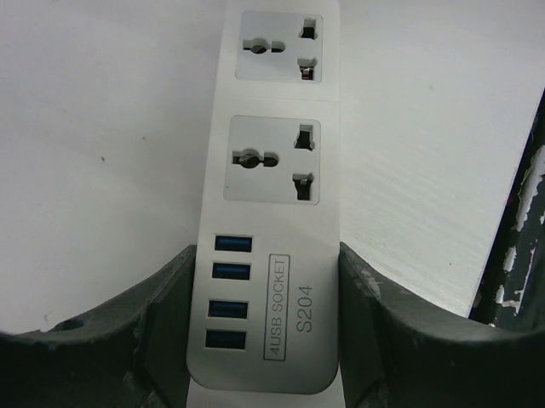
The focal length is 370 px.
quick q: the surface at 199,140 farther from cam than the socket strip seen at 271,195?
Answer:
Yes.
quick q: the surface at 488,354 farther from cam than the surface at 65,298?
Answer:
No.
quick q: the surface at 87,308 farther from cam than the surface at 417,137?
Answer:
No.
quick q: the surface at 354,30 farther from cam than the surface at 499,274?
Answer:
Yes.
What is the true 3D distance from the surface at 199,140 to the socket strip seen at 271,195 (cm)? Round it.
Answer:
6 cm.
